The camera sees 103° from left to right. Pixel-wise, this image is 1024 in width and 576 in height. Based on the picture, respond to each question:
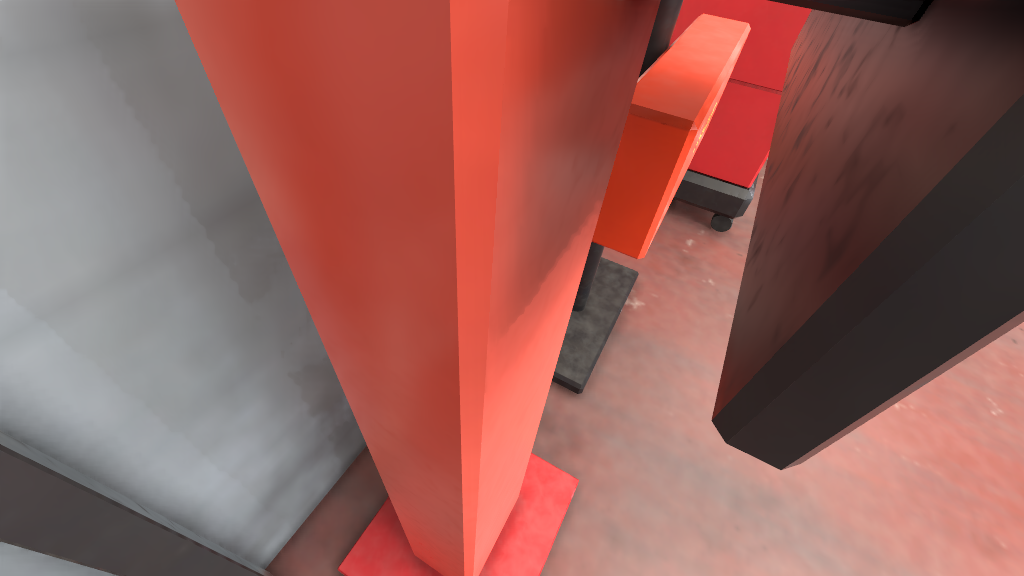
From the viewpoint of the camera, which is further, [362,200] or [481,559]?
[481,559]

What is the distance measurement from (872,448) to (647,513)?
0.753m

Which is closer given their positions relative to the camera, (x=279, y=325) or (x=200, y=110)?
(x=200, y=110)

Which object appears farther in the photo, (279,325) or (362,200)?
(279,325)

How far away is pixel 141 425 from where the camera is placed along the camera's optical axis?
0.524 metres

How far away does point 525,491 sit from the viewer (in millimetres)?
1054

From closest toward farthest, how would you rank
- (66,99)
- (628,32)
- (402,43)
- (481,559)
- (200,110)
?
(402,43), (628,32), (66,99), (200,110), (481,559)

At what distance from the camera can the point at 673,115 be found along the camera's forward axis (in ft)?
1.970

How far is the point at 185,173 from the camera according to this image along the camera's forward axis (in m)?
0.452

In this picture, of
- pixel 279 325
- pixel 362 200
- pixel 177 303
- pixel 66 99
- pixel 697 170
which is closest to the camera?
pixel 362 200

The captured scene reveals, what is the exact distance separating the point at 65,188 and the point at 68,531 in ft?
1.140

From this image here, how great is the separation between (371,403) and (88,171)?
33.5cm

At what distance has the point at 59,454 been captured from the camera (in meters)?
0.453

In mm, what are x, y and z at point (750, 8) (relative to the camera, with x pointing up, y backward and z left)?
(923, -1368, -788)

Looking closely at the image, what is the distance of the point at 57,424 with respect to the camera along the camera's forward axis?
1.442 ft

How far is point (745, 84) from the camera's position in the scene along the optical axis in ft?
4.942

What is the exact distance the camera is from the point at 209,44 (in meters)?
0.176

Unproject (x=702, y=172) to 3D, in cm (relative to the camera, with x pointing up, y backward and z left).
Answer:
(49.3, -176.9, -81.4)

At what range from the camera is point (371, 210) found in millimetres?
194

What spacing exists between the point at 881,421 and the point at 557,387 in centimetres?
102.2

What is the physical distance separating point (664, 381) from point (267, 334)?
113.4 cm

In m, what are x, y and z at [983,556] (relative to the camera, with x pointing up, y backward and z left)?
(-0.683, -1.053, -1.199)

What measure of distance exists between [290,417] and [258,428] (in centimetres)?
6.9
